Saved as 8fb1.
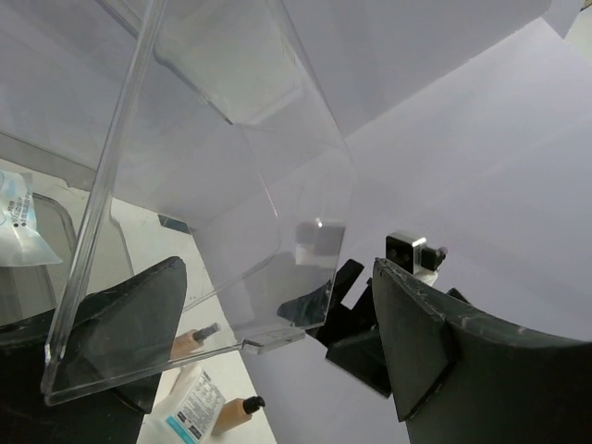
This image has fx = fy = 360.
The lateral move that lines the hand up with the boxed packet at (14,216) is 21.2cm to the left.
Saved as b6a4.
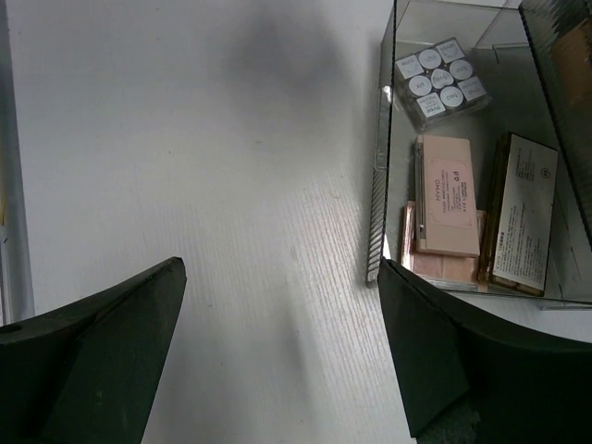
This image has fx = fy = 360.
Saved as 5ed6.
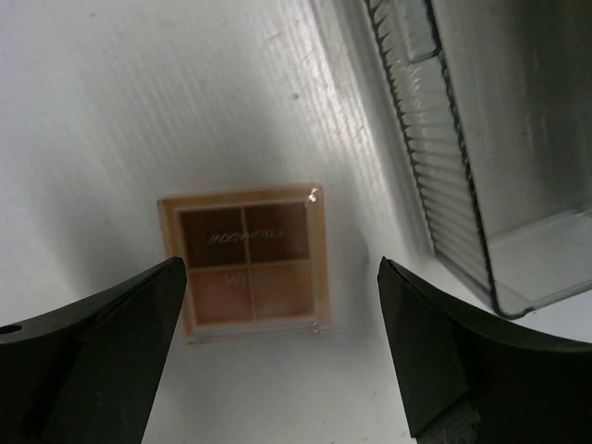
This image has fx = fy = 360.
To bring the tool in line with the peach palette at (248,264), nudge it left.
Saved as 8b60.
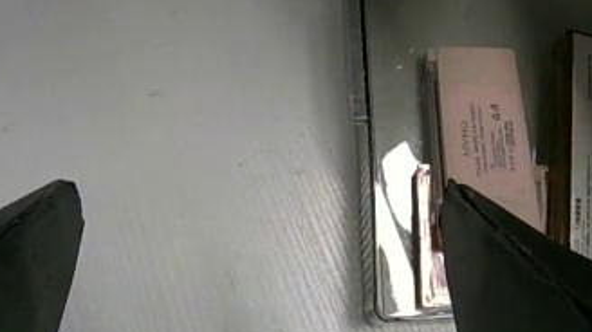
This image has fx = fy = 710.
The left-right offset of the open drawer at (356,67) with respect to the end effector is 4.0cm to the right.
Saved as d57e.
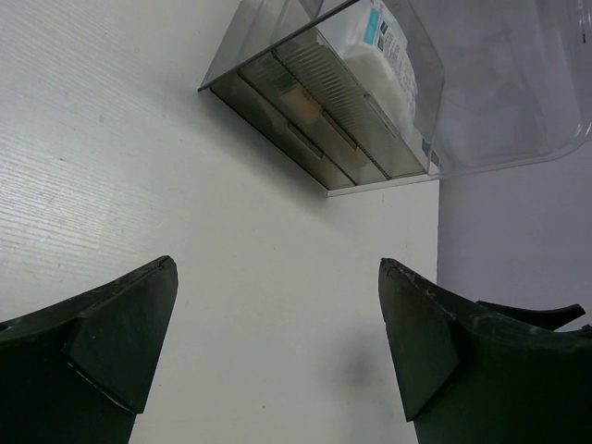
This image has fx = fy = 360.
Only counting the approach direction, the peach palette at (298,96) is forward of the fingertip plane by 25.5cm.
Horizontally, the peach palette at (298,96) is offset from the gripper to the right.
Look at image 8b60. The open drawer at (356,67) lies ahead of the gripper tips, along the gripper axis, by 17.7cm.
